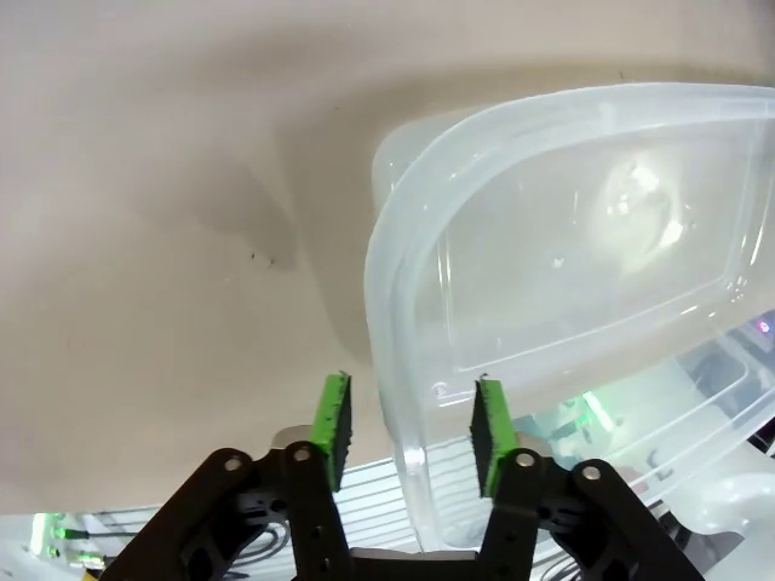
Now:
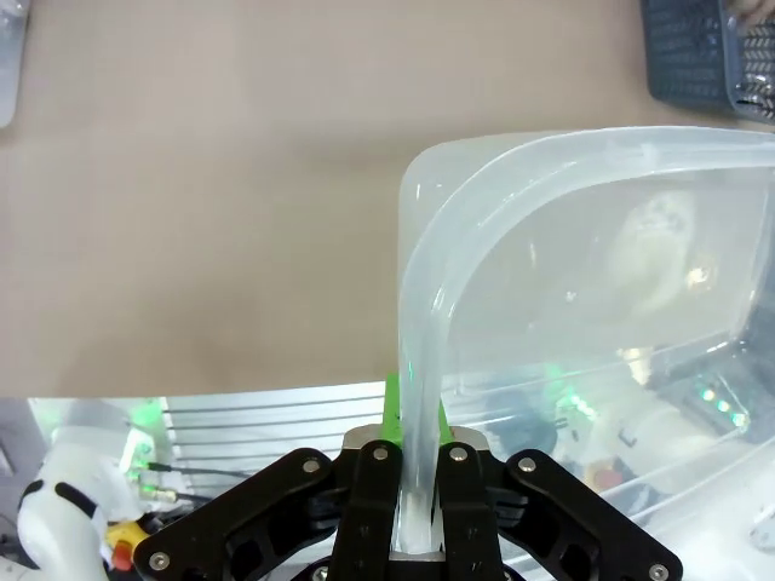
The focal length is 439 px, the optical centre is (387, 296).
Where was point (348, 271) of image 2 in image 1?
[117, 368]
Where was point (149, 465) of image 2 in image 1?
[68, 533]
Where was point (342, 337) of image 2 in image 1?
[161, 455]
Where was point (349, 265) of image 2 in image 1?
[115, 358]
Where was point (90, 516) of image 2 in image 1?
out of view
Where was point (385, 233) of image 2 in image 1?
[153, 291]
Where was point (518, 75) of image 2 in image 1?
out of view
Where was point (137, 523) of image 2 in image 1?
[84, 577]
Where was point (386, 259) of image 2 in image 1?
[176, 337]
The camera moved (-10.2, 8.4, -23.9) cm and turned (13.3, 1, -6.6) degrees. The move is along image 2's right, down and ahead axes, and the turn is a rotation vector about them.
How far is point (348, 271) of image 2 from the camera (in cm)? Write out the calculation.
Same point in image 1: (117, 368)
Lens distortion: too large to triangulate
Estimated depth ≈ 40.8 cm
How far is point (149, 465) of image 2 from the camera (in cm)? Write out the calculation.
Same point in image 1: (68, 533)
Lens distortion: too large to triangulate
Estimated depth ≈ 54.1 cm
